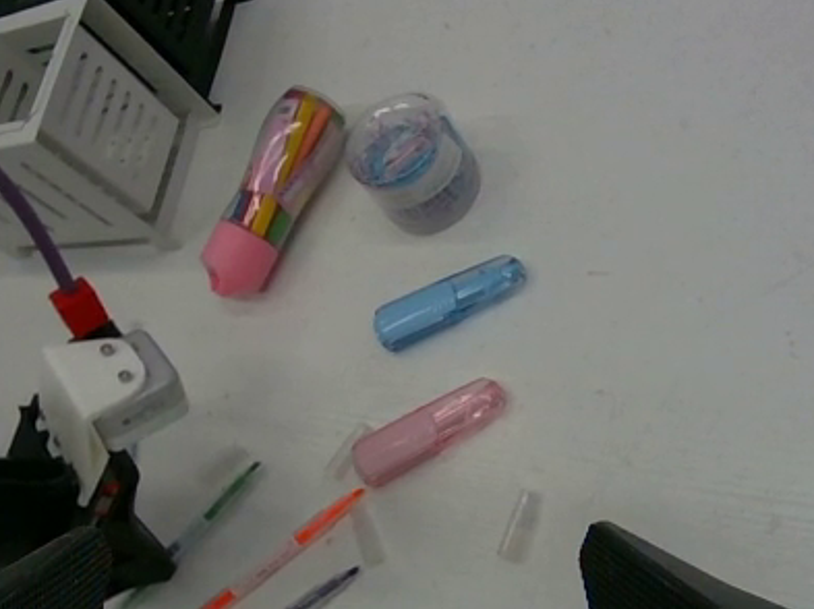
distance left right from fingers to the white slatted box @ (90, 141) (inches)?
6.3 left
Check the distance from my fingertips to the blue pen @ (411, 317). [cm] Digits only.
29.6
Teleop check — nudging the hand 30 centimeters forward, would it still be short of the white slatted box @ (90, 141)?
yes
